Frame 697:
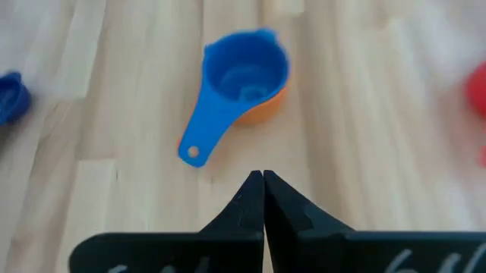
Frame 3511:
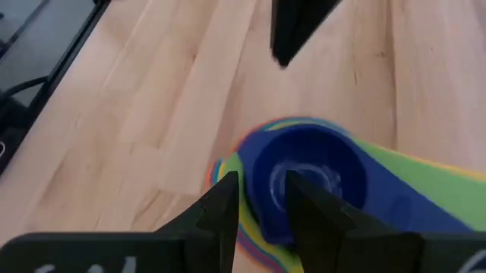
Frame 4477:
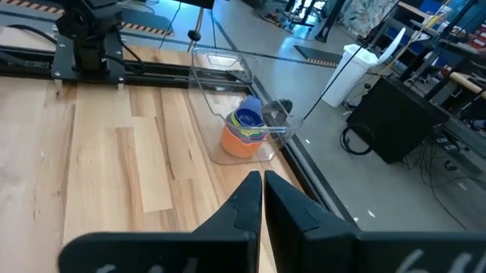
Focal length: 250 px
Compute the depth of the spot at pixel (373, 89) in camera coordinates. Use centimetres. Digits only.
229.5
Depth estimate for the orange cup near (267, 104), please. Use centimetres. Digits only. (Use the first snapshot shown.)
23.9
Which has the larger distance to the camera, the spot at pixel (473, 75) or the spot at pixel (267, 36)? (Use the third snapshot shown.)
spot at pixel (267, 36)
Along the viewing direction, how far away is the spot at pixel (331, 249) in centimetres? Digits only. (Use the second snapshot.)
6.4
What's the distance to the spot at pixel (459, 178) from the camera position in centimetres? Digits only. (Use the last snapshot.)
254.6
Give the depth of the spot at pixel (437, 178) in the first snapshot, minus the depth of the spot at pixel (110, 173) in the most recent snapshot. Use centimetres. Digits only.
-13.2
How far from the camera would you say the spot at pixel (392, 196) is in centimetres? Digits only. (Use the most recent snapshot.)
198.5
